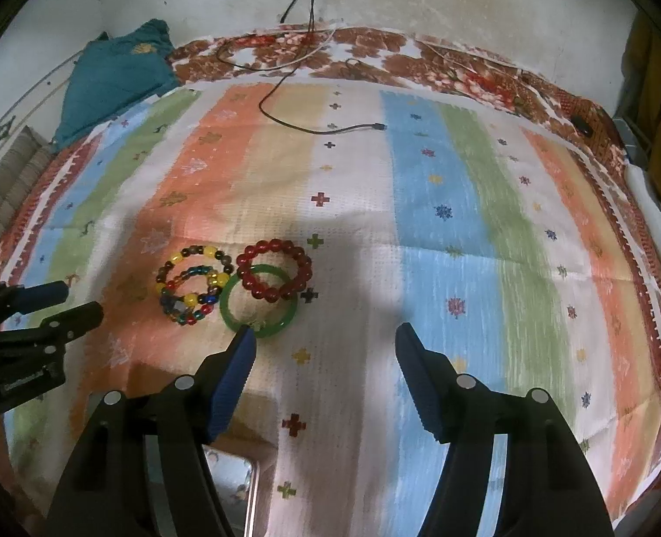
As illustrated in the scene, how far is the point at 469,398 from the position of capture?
6.6 cm

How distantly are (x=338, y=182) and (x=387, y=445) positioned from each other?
0.277 m

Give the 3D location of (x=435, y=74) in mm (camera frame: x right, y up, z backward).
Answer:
(265, 489, -509)

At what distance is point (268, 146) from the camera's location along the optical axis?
344 mm

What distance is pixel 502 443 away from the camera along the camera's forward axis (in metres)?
0.166

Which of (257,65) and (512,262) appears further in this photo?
(257,65)

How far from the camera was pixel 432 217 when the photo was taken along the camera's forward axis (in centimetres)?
28.2

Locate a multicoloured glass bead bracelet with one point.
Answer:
(191, 298)

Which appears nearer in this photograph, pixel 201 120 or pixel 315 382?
pixel 315 382

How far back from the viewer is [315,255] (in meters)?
0.258

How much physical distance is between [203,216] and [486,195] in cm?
36.2

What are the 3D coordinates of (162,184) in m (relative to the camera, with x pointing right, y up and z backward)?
(-0.231, 0.115, -0.305)

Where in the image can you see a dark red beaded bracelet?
[273,269]

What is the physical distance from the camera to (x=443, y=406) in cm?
6.7

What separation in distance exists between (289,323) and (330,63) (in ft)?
2.013

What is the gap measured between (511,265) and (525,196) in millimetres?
156

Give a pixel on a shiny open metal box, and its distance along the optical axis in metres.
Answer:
[239, 476], 0.109 metres

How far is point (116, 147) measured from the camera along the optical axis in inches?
14.40

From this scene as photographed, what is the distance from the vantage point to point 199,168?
321 millimetres

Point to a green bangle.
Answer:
(259, 306)

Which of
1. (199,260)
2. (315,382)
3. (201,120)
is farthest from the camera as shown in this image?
(201,120)

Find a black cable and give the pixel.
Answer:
(322, 133)
